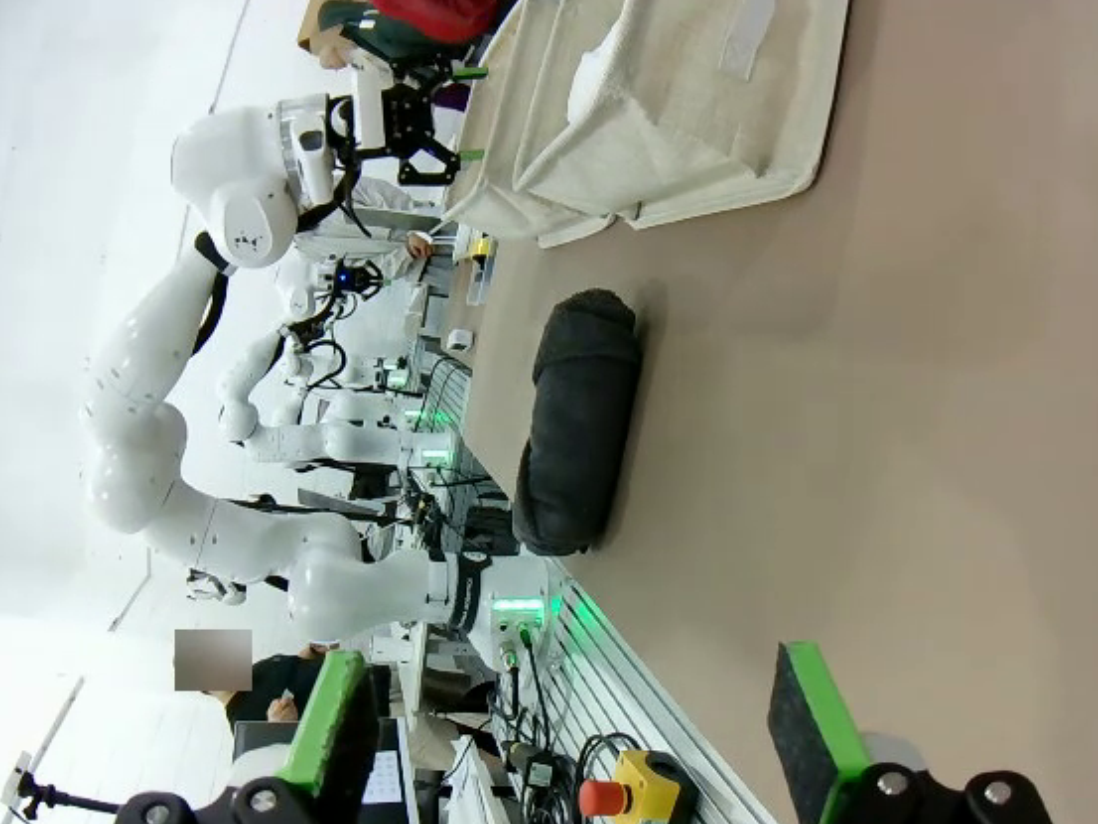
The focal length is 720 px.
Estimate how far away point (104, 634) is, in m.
4.208
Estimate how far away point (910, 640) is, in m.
0.272
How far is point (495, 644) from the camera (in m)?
1.112
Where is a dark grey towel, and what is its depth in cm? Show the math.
Location: (580, 423)
Edge pixels: (559, 554), (599, 289)
Apparent size = √((599 - 559)² + (554 - 289)²) = 268 px
True size ≈ 21.3 cm
Distance from the camera = focal length × true size / apparent size = 720 × 21.3 / 268 = 57.2 cm
